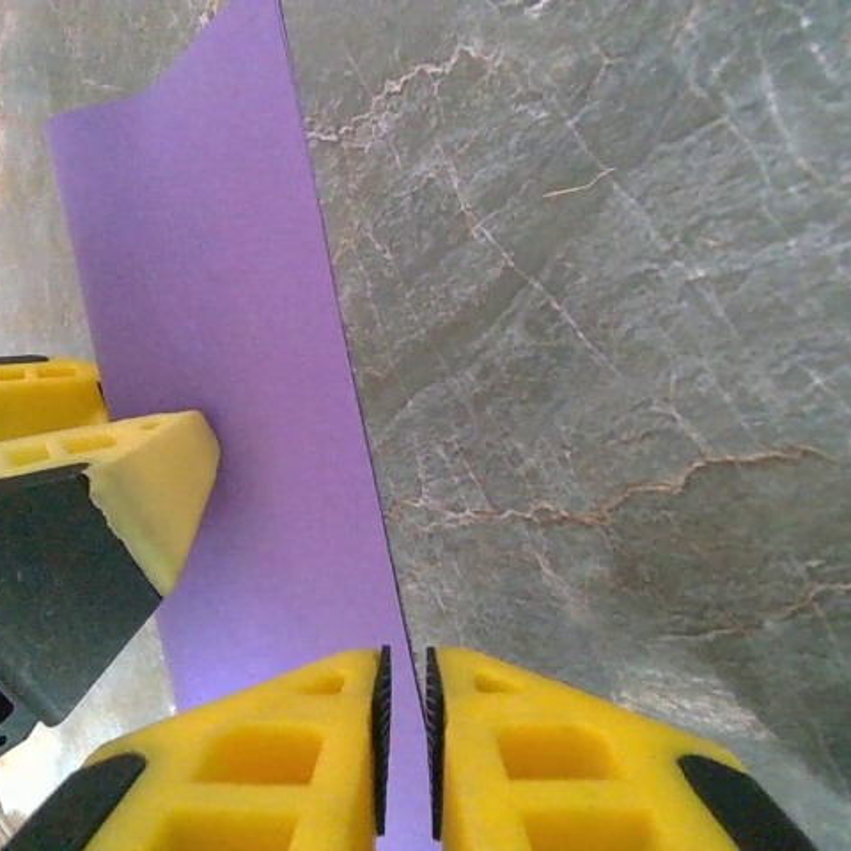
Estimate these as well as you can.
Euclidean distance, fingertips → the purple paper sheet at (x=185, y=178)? Approximately 13cm.
